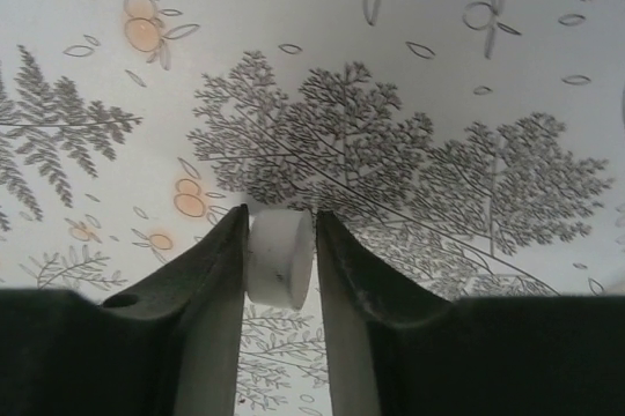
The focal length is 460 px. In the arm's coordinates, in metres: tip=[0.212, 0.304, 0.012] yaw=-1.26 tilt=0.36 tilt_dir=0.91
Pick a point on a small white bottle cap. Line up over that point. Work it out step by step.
Small white bottle cap: pixel (280, 257)
Where the gripper would land: (281, 218)
Offset right in the image: about 0.004 m
Offset up in the image: about 0.000 m
Image right, in the arm's axes = (cos(yaw), sin(yaw)) = (cos(-1.26), sin(-1.26)) = (0.306, -0.952)
Image up, in the arm's axes = (-sin(yaw), cos(yaw)) = (0.952, 0.306)
Move = offset right * image right + offset up * image up = 0.004 * (0.306, -0.952) + 0.000 * (0.952, 0.306) = (0.001, -0.004) m
Target = tip + move = (0.212, 0.304) + (0.001, -0.004) = (0.213, 0.300) m
Length of the move = sqrt(0.001^2 + (-0.004)^2) = 0.004 m
Lined up before the move (within 0.02 m)? 0.004 < 0.02, so yes
